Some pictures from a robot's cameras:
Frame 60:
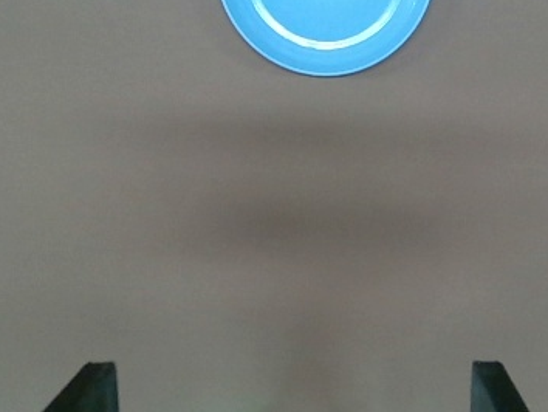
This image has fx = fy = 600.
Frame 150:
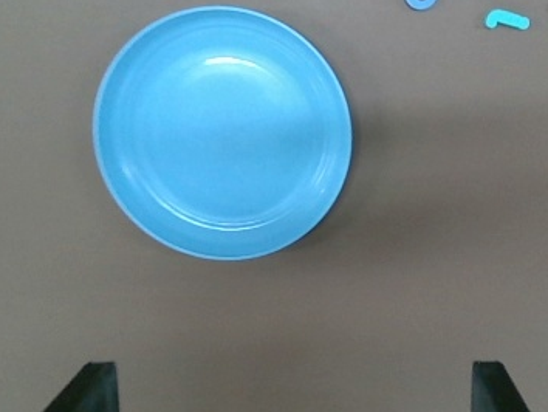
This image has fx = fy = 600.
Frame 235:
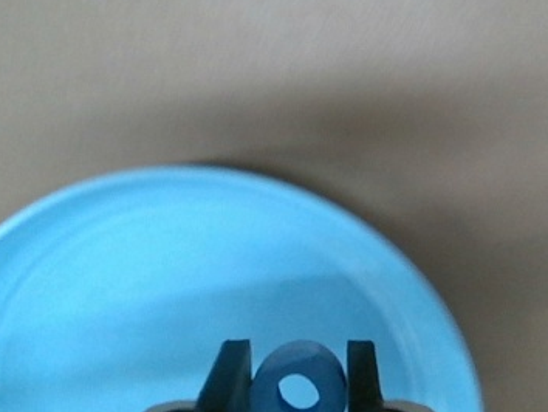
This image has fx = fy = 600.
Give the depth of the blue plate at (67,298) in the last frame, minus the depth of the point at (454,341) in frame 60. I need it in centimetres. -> -43.9
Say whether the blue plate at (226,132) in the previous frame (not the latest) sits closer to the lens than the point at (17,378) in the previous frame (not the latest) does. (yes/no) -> yes
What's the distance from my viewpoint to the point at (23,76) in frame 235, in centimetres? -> 21.6
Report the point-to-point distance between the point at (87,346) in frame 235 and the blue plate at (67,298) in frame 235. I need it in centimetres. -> 2.0
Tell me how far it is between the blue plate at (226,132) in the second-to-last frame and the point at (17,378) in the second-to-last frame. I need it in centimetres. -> 29.7
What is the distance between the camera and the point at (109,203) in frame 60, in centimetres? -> 64.9
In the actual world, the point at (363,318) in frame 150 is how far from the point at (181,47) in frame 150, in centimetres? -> 27.0
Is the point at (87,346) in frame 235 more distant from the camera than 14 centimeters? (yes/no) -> yes
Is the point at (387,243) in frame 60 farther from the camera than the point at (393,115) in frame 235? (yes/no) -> yes
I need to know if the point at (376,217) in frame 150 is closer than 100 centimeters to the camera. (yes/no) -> yes
